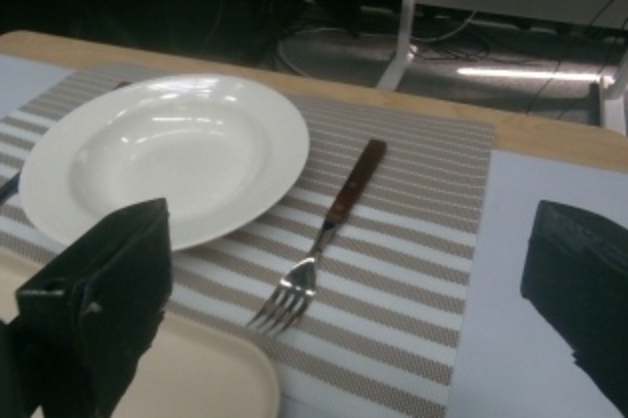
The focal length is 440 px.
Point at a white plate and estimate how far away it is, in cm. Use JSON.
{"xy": [193, 139], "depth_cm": 37.9}
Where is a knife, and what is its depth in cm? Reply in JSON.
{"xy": [9, 191], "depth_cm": 35.0}
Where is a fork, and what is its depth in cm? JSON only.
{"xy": [281, 311], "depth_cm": 26.6}
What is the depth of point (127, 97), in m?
0.39
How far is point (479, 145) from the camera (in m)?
0.38
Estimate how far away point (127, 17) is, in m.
1.47
